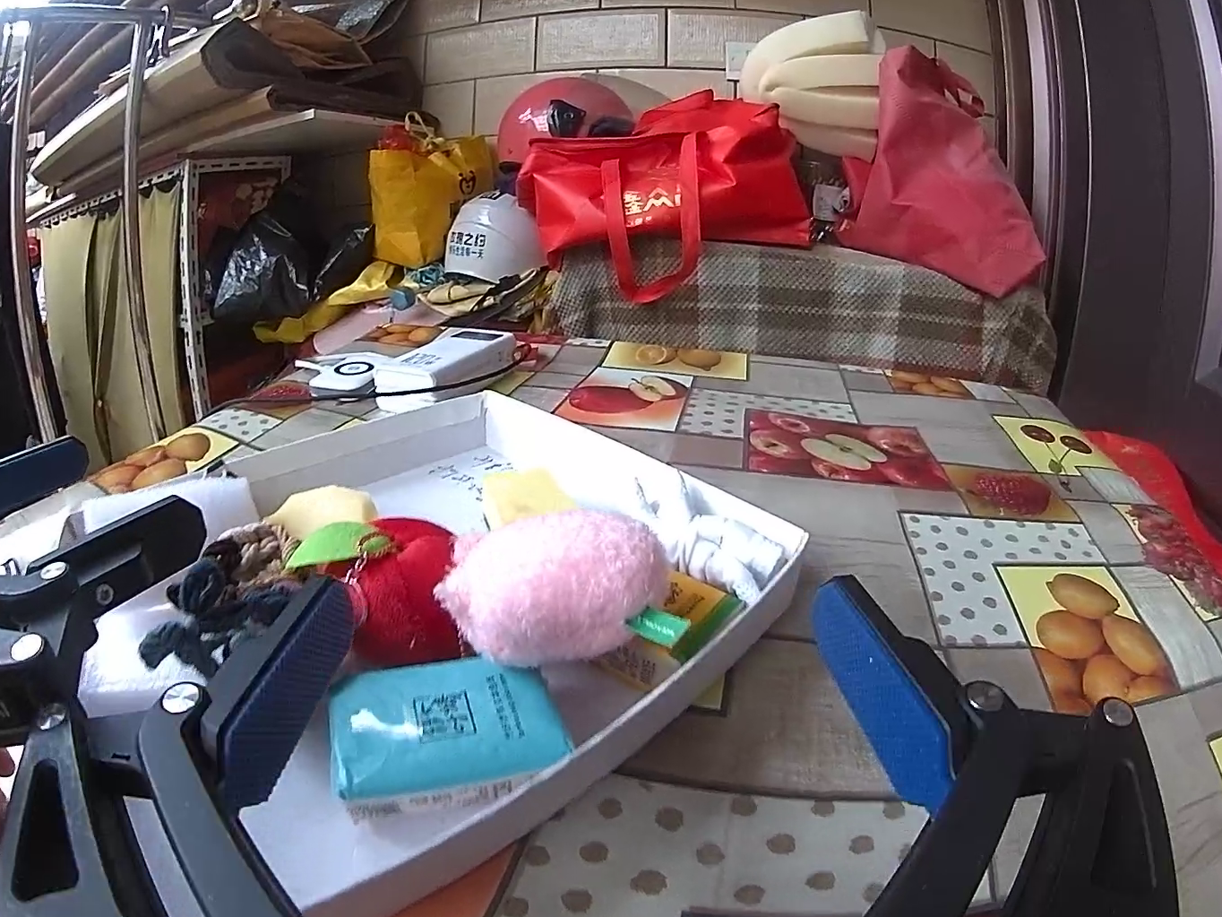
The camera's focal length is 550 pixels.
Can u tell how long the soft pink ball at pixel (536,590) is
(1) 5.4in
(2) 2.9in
(2)
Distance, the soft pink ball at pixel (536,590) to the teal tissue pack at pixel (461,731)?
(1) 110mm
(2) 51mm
(2)
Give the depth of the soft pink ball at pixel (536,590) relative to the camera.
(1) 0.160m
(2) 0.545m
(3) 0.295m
(1)
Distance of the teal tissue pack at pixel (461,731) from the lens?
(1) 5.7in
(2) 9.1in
(1)
